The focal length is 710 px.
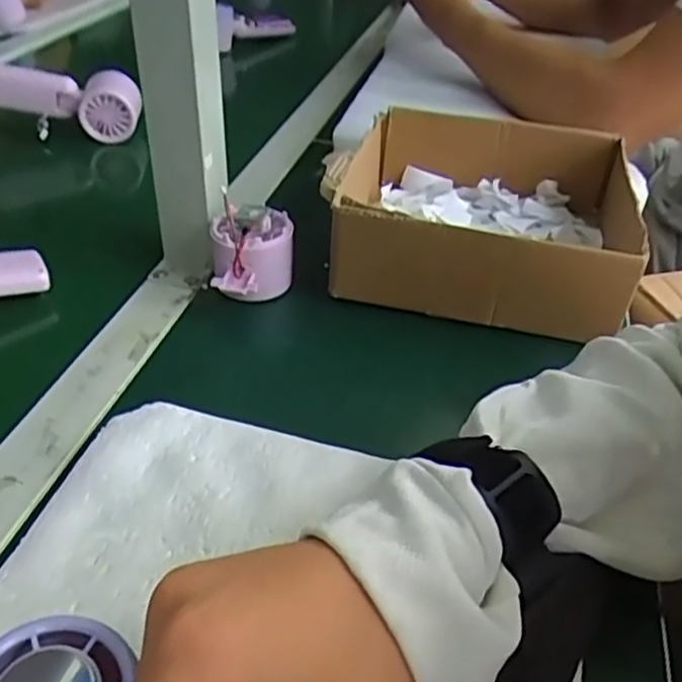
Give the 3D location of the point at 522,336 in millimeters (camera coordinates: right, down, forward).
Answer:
(122, -3, 476)

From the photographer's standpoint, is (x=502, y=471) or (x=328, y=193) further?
(x=328, y=193)

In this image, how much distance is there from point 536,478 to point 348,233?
237 mm

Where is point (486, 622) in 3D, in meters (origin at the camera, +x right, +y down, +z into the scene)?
(0.046, 0.090, 0.226)

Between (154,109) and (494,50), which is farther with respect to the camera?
(494,50)

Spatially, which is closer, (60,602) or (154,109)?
(60,602)

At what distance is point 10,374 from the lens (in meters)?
0.50

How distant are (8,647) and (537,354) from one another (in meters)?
0.35

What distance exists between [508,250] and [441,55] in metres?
0.46

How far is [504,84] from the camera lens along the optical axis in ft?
2.45

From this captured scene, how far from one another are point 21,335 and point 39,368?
0.03 meters

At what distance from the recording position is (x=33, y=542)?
326 mm

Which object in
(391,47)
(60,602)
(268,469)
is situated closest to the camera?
(60,602)

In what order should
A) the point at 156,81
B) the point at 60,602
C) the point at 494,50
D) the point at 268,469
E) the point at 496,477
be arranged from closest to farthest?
the point at 496,477 → the point at 60,602 → the point at 268,469 → the point at 156,81 → the point at 494,50

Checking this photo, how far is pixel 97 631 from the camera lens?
0.757 feet

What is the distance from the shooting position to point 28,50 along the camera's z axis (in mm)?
936

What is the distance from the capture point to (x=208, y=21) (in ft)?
1.42

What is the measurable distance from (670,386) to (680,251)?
0.66 m

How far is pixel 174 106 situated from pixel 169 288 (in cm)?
12.3

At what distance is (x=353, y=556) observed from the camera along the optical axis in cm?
22.8

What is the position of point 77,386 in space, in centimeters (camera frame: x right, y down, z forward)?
(-15.6, 2.7, 41.9)

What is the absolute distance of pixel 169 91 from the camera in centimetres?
44.6

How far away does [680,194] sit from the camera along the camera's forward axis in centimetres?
87.8
